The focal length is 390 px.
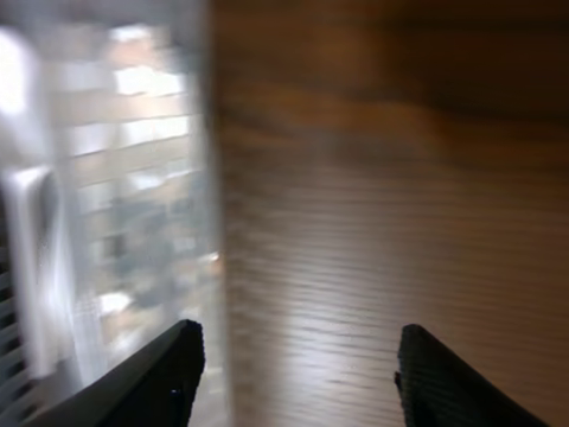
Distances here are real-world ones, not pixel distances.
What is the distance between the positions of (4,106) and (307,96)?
0.130 m

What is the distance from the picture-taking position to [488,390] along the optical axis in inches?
2.50

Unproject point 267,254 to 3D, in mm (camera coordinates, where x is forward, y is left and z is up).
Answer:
(173, 8, -18)

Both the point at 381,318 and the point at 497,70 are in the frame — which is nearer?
the point at 497,70

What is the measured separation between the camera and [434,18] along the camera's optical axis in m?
0.133

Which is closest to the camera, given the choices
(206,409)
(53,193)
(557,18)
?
(557,18)

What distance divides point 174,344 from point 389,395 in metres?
0.133

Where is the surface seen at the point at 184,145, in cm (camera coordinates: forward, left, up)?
(16.5, 4.2, 2.9)

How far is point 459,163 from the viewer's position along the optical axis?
0.471 ft

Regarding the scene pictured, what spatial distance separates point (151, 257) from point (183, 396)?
10.5 centimetres

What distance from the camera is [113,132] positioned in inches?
6.76

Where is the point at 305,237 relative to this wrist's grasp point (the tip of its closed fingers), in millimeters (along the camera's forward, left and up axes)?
(72, -6, 24)

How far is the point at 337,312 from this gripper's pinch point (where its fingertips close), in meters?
0.082

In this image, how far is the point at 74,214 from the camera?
0.189m

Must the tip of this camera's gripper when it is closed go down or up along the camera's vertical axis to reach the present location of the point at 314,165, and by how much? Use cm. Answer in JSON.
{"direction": "up", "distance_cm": 5.4}

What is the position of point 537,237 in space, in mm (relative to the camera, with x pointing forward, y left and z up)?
(144, -98, -9)

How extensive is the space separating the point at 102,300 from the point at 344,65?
0.162 m

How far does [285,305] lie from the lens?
178mm

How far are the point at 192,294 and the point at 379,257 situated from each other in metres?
0.089

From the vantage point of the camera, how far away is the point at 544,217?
141 millimetres

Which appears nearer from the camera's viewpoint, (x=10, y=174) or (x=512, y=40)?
(x=512, y=40)

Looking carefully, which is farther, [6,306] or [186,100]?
[6,306]

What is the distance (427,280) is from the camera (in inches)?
6.26

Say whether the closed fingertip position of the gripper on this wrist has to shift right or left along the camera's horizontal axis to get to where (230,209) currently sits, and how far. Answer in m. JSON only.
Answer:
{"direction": "left", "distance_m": 0.027}

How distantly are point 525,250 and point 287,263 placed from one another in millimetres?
97

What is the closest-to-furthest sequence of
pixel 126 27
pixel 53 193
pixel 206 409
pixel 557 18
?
1. pixel 557 18
2. pixel 126 27
3. pixel 53 193
4. pixel 206 409

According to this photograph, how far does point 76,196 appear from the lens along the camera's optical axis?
0.609 ft
